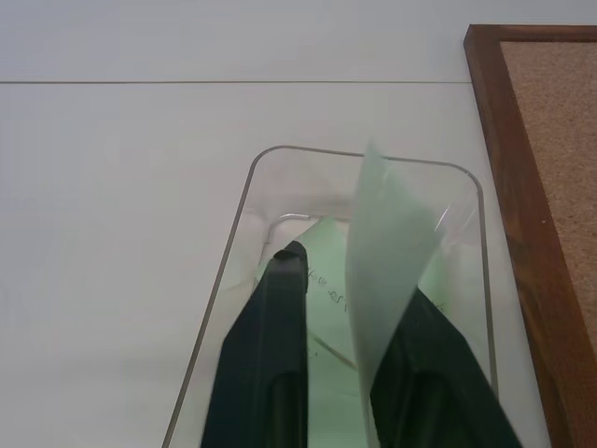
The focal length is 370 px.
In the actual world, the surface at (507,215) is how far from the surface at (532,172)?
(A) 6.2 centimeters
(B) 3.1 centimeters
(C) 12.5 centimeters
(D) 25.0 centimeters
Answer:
B
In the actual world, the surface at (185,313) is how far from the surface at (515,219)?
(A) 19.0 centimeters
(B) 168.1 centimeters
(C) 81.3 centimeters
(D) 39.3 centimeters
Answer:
A
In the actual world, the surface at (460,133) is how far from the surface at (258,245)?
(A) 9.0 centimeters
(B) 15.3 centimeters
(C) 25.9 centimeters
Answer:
B
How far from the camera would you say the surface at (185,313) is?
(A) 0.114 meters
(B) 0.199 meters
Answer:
B
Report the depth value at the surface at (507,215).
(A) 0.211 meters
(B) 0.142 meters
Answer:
A
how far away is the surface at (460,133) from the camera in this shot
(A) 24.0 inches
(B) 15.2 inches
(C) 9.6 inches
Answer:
C
